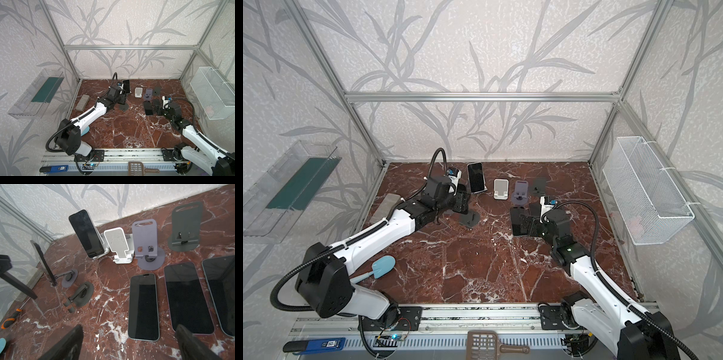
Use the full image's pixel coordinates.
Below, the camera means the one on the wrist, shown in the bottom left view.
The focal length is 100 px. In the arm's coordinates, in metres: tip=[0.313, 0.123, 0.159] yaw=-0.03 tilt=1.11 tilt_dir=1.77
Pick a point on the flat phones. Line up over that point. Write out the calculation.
Flat phones: at (143, 305)
Where the gripper would land: (155, 336)
Offset right in the image ≈ -0.019 m
Offset up in the image ≈ 0.060 m
Image right, in the arm's axes = (cos(yaw), sin(yaw)) = (cos(-0.03), sin(-0.03)) = (1.000, -0.030)
Image up, in the arm's axes = (-sin(yaw), cos(yaw)) = (0.030, 1.000)
Move = offset right × image right + offset up × image up = -0.019 × (1.000, -0.030) + 0.060 × (0.030, 1.000) = (-0.017, 0.061) m
New position = tip + move = (0.313, 0.123) + (-0.017, 0.061) = (0.296, 0.184) m
Distance to move = √((-0.017)² + 0.061²) = 0.063 m
Already lined up (within 0.02 m)? 0.063 ≥ 0.02, so no
